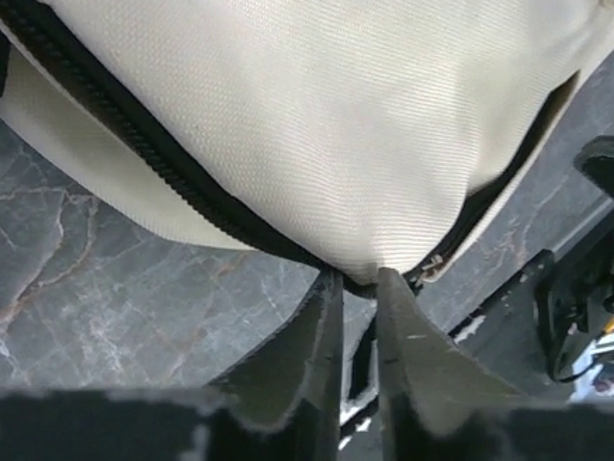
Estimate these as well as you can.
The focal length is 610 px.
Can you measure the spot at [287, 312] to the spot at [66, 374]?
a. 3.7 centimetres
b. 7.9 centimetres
b
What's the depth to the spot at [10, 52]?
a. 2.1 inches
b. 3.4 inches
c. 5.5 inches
c
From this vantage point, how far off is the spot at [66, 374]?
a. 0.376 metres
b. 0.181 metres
b
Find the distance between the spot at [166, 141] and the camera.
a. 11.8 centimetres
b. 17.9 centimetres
a
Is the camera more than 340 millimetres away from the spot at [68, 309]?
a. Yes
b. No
b
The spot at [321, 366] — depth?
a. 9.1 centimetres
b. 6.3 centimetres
a
